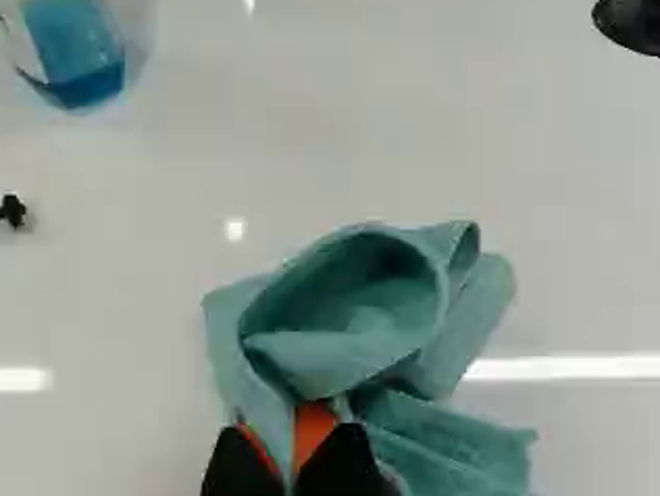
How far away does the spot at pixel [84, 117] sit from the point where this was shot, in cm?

Approx. 33.6 centimeters.

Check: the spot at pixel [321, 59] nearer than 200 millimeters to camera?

No.

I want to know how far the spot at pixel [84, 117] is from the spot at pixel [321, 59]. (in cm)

Approx. 17.4 centimeters.

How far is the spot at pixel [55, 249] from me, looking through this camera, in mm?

Approx. 268 millimeters.

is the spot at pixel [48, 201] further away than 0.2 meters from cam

Yes.

